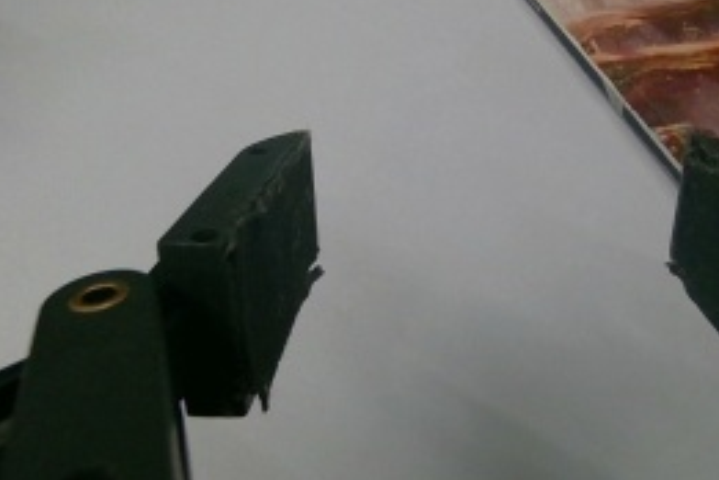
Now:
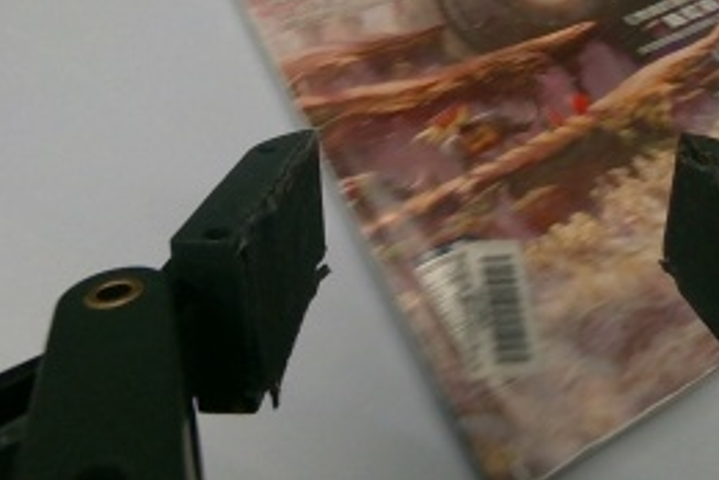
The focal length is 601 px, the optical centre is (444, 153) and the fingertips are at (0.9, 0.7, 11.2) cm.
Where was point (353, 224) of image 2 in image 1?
[670, 172]
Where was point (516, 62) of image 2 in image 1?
out of view
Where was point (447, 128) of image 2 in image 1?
out of view
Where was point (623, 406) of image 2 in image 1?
out of view
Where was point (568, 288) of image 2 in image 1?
out of view
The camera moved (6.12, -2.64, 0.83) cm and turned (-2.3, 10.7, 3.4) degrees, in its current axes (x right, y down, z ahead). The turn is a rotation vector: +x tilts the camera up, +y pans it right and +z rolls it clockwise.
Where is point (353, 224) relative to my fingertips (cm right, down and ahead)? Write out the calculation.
In image 1: (670, 172)
Lens distortion: small
Without the rotation = (670, 172) rotated by (2.3, -10.7, -3.4) degrees = (549, 138)
Shift in x = 549 - 353 = 196 px
Pixels from centre = 549 - 444 = 105 px
Depth = (focal length · move right - pixels from centre · move ahead) / shift = (601 · 6.12 - 105 · 0.83) / 196 = (3678.12 - 87.15) / 196 = 3590.97 / 196 = 18.3 cm
Right of the camera = (x - centre x) · depth / focal length = (353 - 444) · 18.3 / 601 = -2.8 cm
Down from the camera = (y - centre y) · depth / focal length = (224 - 153) · 18.3 / 601 = 2.2 cm
Offset = (right, down, depth) - fingertips = (-2.8, 2.2, 18.3) - (0.9, 0.7, 11.2) = (-3.7, 1.5, 7.1) cm
Between the fingers? no
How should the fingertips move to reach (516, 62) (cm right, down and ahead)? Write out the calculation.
In image 1: out of view, so can't triangulate
Depth ≈ 22.4 cm
Right of the camera = (x - centre x) · depth / focal length = (516 - 444) · 22.4 / 601 = 2.7 cm
Down from the camera = (y - centre y) · depth / focal length = (62 - 153) · 22.4 / 601 = -3.4 cm
Offset = (right, down, depth) - fingertips = (2.7, -3.4, 22.4) - (0.9, 0.7, 11.2) = (1.8, -4.1, 11.2) cm
Between the fingers? no
